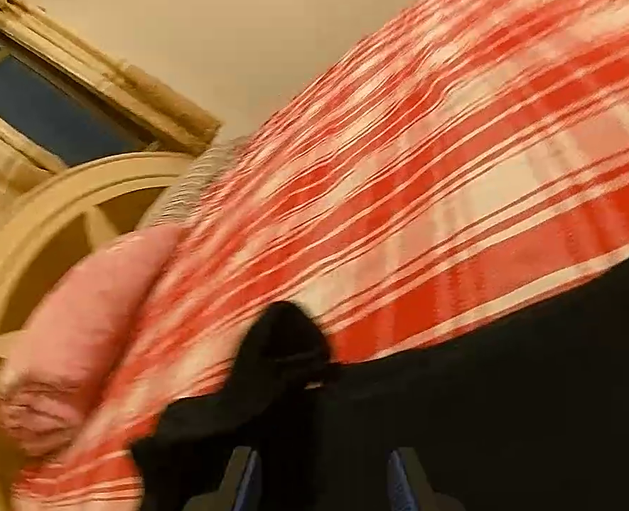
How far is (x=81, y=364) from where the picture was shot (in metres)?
0.62

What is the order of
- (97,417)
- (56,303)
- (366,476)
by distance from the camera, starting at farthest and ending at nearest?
1. (56,303)
2. (97,417)
3. (366,476)

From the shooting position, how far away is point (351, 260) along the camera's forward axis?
0.24 meters

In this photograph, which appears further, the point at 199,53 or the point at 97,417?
the point at 199,53

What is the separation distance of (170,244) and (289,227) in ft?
1.87

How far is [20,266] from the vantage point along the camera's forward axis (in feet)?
3.33

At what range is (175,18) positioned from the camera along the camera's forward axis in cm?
129.0

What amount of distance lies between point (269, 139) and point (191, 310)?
442 mm

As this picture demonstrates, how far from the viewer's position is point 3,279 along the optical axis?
0.97 meters

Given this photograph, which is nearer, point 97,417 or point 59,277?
point 97,417

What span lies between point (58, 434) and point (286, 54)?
1265mm

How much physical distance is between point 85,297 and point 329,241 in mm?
599

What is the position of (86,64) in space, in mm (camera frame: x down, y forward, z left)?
(-703, 1269, 770)

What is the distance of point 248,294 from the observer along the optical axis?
33.8 centimetres

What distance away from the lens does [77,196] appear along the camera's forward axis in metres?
1.19

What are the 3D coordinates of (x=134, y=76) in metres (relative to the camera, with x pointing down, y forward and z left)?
(-0.632, 1.308, 0.593)

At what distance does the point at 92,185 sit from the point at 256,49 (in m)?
0.68

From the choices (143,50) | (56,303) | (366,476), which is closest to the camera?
(366,476)

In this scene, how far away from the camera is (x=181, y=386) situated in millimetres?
327

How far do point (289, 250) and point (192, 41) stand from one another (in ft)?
4.32

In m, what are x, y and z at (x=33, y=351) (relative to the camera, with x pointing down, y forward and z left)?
(0.138, 0.616, 0.475)

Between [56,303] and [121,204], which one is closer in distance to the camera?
[56,303]

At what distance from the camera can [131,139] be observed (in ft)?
4.52
